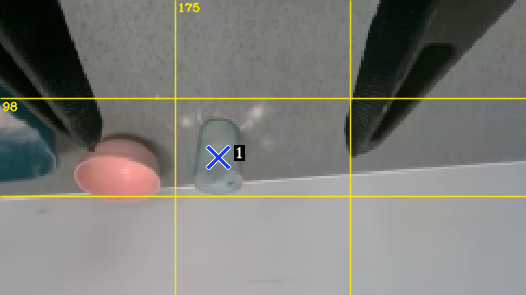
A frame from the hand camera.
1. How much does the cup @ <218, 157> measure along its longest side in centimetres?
12.8 cm.
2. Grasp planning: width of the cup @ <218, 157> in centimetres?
7.5 cm.
